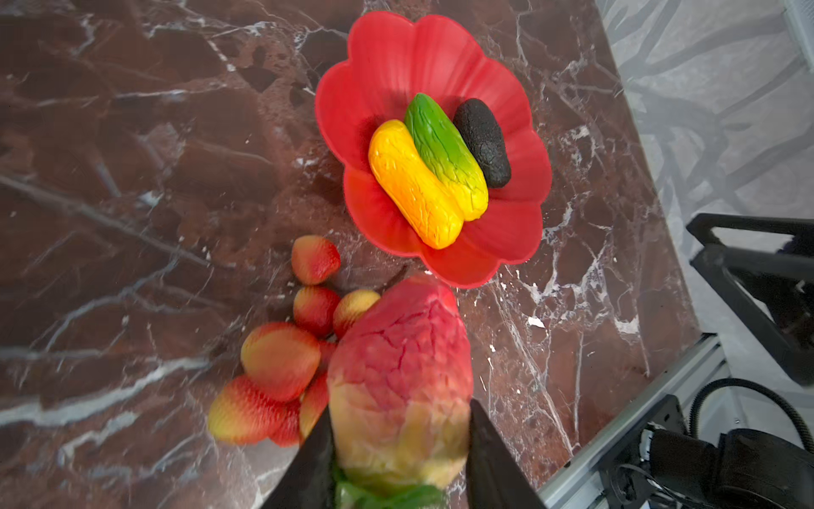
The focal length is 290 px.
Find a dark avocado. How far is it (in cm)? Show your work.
Position in the image: (476, 122)
Opposite edges: (464, 102), (507, 182)
Span in the image = √((507 - 464)² + (182 - 102)²) = 91 px
Actual span ≈ 9.1 cm
Depth = focal length × actual span / span in the image = 290 × 9.1 / 91 = 29.0 cm
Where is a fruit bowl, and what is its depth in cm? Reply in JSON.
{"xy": [405, 59], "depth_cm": 28.8}
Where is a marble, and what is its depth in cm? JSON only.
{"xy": [171, 170], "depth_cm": 21.1}
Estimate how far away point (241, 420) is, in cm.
15.5
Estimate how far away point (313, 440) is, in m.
0.075
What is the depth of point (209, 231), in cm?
21.5
